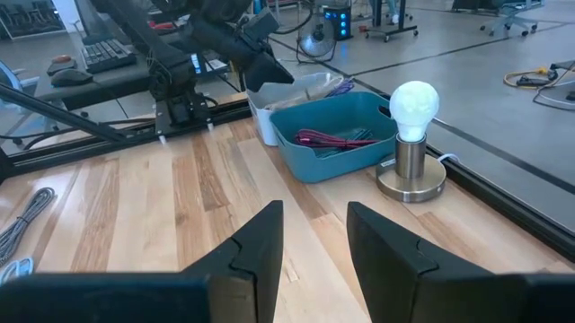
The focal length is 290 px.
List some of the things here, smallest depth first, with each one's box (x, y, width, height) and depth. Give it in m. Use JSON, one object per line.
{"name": "light blue cable bundle", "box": [0, 258, 34, 27], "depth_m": 0.372}
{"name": "lamp with white bulb", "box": [376, 81, 71, 122], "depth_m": 0.411}
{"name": "maroon cable bundle", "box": [296, 129, 82, 20], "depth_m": 0.506}
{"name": "teal plastic bin", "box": [270, 92, 127, 91], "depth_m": 0.558}
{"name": "black computer mouse", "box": [51, 69, 42, 18], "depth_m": 0.828}
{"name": "black keyboard", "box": [82, 39, 55, 35], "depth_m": 0.959}
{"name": "black fan", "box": [296, 7, 41, 57], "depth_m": 3.549}

